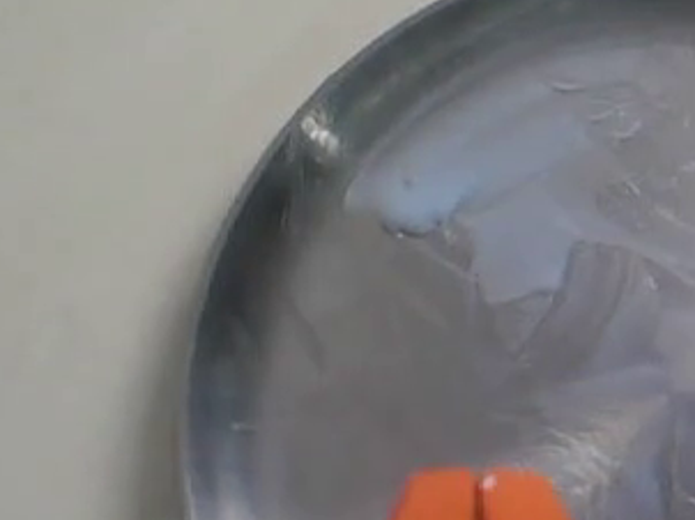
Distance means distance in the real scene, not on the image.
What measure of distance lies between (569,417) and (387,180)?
0.286 ft

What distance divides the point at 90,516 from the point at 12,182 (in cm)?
10.5

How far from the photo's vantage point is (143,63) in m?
0.363

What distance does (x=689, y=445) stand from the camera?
291 millimetres

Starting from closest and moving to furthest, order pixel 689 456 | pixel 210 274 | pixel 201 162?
pixel 689 456 < pixel 210 274 < pixel 201 162

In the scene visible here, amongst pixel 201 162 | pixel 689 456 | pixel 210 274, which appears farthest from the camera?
pixel 201 162

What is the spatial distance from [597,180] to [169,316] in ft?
0.424

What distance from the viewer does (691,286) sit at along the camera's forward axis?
11.94 inches

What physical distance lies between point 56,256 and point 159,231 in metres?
0.031

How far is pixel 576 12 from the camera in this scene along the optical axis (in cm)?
33.1

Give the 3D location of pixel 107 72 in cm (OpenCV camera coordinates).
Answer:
(-7.4, -5.8, 36.4)

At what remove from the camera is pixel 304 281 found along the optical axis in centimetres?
32.4

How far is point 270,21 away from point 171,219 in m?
0.070

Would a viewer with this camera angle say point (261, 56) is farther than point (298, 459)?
Yes

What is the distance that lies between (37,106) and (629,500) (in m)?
0.215

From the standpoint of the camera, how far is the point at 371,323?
318mm

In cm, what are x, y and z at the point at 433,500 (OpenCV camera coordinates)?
(0.8, 2.3, 10.7)

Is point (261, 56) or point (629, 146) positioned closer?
point (629, 146)

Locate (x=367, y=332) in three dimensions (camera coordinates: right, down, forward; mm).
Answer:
(6, 20, 318)

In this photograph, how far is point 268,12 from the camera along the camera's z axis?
0.359 metres

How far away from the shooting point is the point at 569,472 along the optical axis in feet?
0.969

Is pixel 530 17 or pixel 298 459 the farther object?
pixel 530 17

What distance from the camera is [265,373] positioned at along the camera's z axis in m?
0.314
